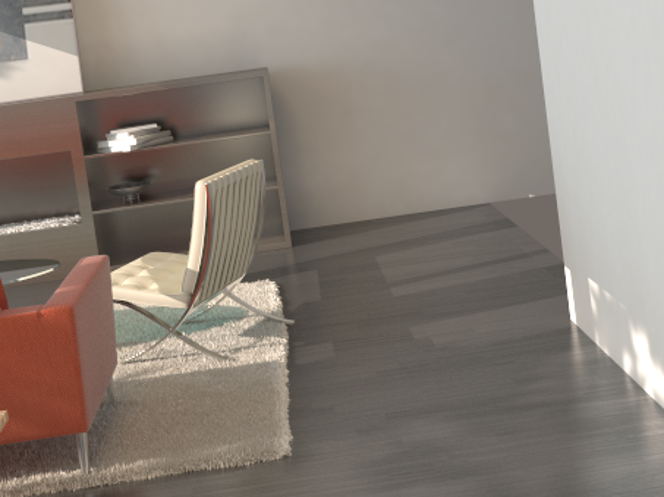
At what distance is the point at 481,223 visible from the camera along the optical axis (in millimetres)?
8412

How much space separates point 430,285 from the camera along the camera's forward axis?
682cm

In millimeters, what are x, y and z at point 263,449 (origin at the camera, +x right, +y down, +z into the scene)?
(-235, 682, 4525)

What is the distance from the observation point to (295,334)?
20.2 ft

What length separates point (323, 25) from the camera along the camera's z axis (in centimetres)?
891

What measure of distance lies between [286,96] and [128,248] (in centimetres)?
151

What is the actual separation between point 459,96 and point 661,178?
509 centimetres

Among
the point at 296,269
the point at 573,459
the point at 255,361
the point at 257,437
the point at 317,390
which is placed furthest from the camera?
the point at 296,269

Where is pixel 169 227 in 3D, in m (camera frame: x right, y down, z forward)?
(-1.11, -0.14, 8.95)

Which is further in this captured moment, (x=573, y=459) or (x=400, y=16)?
(x=400, y=16)

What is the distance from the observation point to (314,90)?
8.99 metres

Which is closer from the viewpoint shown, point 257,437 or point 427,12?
point 257,437

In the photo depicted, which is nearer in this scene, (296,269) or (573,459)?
(573,459)

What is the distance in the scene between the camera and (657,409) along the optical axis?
4443mm

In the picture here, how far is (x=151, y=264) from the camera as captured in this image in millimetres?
6230

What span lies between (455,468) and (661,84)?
136cm

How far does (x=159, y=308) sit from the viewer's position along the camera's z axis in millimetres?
6921

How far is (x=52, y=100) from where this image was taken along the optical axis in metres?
8.23

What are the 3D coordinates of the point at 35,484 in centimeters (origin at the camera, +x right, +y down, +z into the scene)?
(-100, 79, 448)

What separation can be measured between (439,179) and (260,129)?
1.40 metres

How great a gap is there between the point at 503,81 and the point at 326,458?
5134 millimetres

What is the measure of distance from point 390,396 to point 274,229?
409 cm

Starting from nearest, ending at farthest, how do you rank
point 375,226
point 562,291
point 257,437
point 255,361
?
point 257,437
point 255,361
point 562,291
point 375,226
